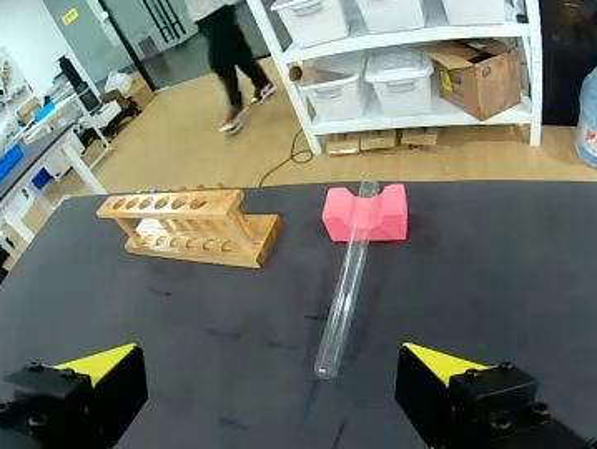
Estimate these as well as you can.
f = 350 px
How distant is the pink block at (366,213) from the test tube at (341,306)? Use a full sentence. From the test tube at (341,306) to the pink block at (366,213) it is 97 mm.
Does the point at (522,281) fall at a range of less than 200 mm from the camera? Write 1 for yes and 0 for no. 0
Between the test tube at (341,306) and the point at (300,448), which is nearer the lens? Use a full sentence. Comparing the point at (300,448) with the test tube at (341,306), the nearer to the camera is the point at (300,448).
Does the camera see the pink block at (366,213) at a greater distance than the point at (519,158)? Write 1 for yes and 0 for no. 0
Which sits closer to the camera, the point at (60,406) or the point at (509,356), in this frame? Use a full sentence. The nearer to the camera, of the point at (60,406) and the point at (509,356), is the point at (60,406).
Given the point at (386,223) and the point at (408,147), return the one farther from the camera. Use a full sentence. Comparing how far the point at (386,223) and the point at (408,147) are from the camera, the farther is the point at (408,147).
